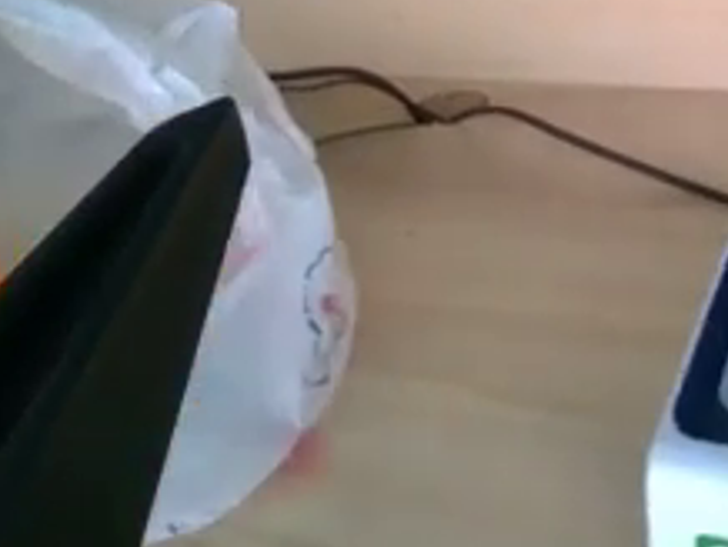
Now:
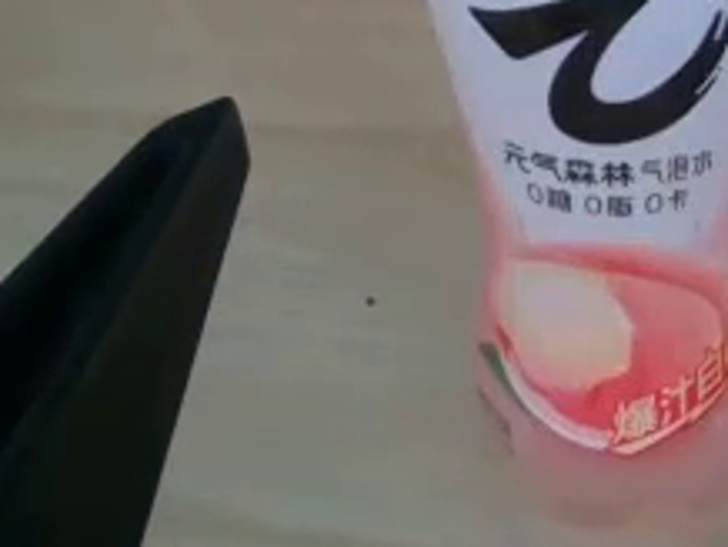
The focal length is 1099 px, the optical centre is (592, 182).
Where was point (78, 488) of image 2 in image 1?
on the gripper
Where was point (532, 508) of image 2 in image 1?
out of view
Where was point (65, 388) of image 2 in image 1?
on the gripper
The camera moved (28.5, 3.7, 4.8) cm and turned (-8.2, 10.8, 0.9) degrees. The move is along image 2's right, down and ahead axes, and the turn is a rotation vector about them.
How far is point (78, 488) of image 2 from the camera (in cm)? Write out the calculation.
Match in image 1: it moves with the camera, so can't triangulate
Depth ≈ 8.1 cm
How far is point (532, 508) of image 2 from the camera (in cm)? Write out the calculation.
Match in image 1: out of view, so can't triangulate
Depth ≈ 24.8 cm
